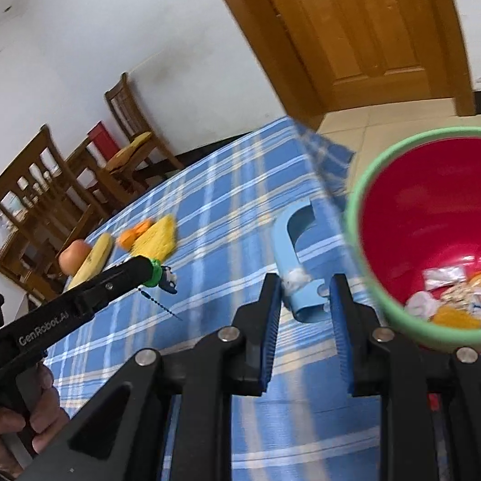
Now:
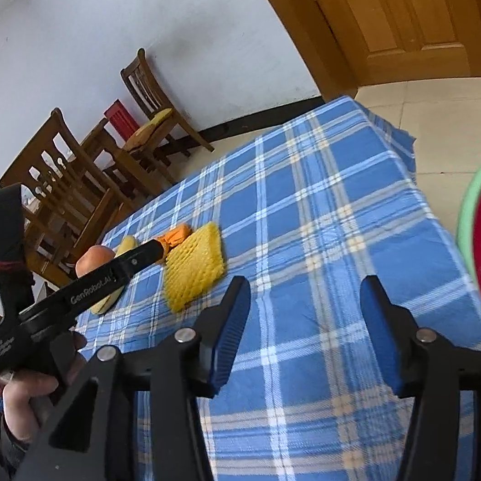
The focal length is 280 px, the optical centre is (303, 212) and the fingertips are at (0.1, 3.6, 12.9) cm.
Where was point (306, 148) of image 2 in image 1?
[246, 158]
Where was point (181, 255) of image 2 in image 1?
[144, 240]
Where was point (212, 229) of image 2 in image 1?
[169, 219]
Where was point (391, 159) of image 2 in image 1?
[303, 160]
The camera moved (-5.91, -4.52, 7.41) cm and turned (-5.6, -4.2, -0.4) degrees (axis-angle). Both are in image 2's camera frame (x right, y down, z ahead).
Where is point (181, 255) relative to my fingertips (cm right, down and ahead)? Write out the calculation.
Match in image 1: (144, 240)
Lens distortion: noticeable, but triangulation still works here
Without the rotation = (144, 240) rotated by (5.6, 4.2, 0.4) degrees = (171, 211)
Disparity in y = 211 - 255 = -44 px
Pixels from centre = 211 - 212 = -1 px
Depth = (focal length * move down - pixels from centre * move ahead) / disparity = (280 * (-4.52) - (-1) * 7.41) / (-44) = (-1265.6 - (-7.41)) / (-44) = -1258.19 / (-44) = 28.6 cm
Right of the camera: about -13.6 cm
Down from the camera: about 4.8 cm
From the fingertips = (right, down, depth) - fingertips = (-13.6, 4.8, 28.6) - (0.1, 3.6, 12.9) = (-13.7, 1.2, 15.7) cm
Between the fingers? no
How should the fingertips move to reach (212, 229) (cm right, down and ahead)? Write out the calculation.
Match in image 1: (169, 219)
Lens distortion: noticeable, but triangulation still works here
Without the rotation = (169, 219) rotated by (5.6, 4.2, 0.4) degrees = (193, 191)
Disparity in y = 191 - 229 = -38 px
Pixels from centre = 191 - 212 = -21 px
Depth = (focal length * move down - pixels from centre * move ahead) / disparity = (280 * (-4.52) - (-21) * 7.41) / (-38) = (-1265.6 - (-155.61)) / (-38) = -1109.99 / (-38) = 29.2 cm
Right of the camera: about -9.9 cm
Down from the camera: about 1.9 cm
From the fingertips = (right, down, depth) - fingertips = (-9.9, 1.9, 29.2) - (0.1, 3.6, 12.9) = (-10.0, -1.7, 16.3) cm
Between the fingers? no
